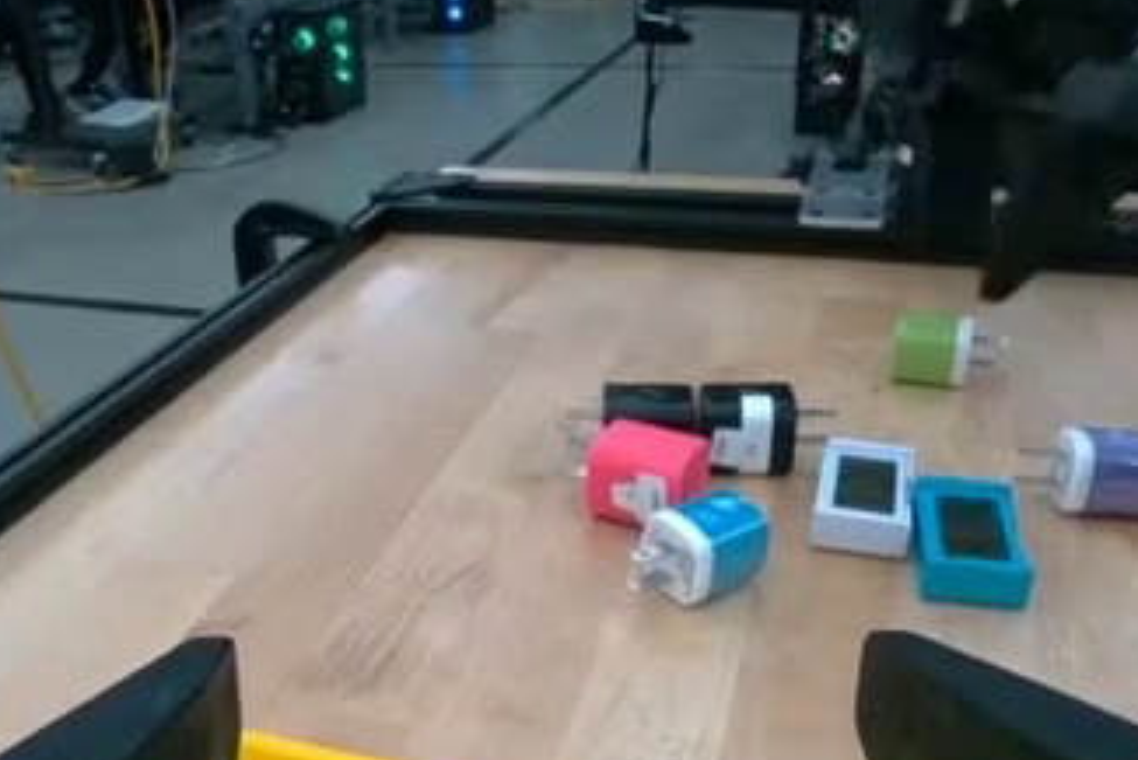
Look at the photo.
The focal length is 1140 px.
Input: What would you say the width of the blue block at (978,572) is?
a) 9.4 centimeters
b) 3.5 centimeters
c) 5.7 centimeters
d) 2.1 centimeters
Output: b)
